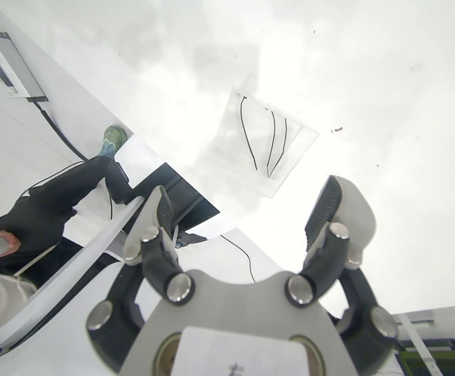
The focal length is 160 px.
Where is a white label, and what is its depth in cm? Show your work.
Pixel: (206, 351)
Edge pixels: (177, 351), (305, 351)
Apparent size = 305 - 177 = 128 px
True size: about 3.6 cm
Depth = focal length * true size / apparent size = 160 * 3.6 / 128 = 4.5 cm
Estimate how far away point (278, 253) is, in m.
0.319
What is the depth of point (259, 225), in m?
0.284
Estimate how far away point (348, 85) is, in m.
0.165
